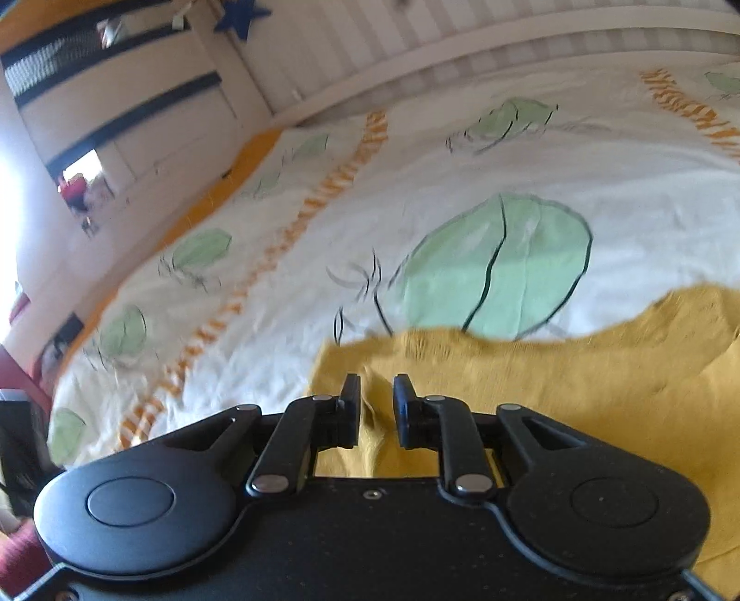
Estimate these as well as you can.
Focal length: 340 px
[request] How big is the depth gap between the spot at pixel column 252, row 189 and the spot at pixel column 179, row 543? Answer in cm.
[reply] Approx. 73.7 cm
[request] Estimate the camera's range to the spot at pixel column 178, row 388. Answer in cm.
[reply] Approx. 42.2 cm
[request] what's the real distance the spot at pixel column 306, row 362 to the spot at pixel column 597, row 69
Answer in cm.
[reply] Approx. 94.9 cm
